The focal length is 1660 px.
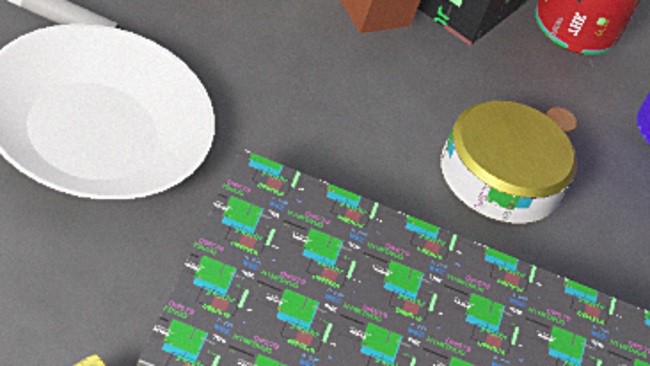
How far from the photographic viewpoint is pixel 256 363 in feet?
2.959

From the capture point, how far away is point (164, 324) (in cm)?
90.3

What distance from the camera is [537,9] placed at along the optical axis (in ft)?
4.046

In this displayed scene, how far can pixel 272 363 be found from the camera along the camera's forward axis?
2.968ft

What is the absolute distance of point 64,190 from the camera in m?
0.986

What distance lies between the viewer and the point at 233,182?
38.79 inches
